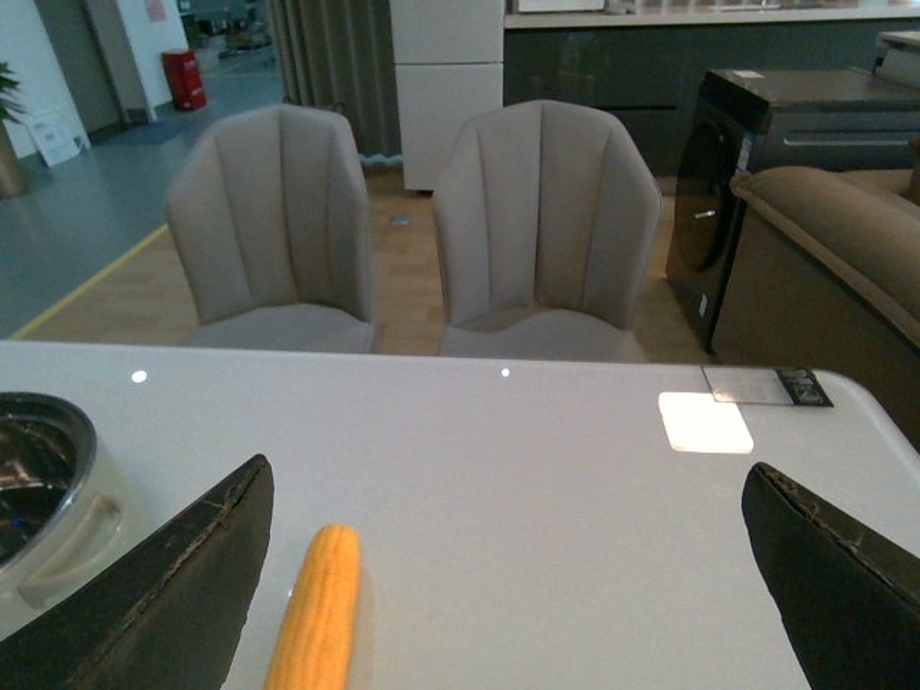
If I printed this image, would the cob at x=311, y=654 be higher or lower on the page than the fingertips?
lower

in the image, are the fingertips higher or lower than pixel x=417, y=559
higher

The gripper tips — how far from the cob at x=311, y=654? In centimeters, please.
34.8 centimeters

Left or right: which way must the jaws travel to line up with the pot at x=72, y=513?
left

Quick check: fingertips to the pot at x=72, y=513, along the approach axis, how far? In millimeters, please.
193 millimeters

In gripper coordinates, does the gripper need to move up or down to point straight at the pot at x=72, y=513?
down

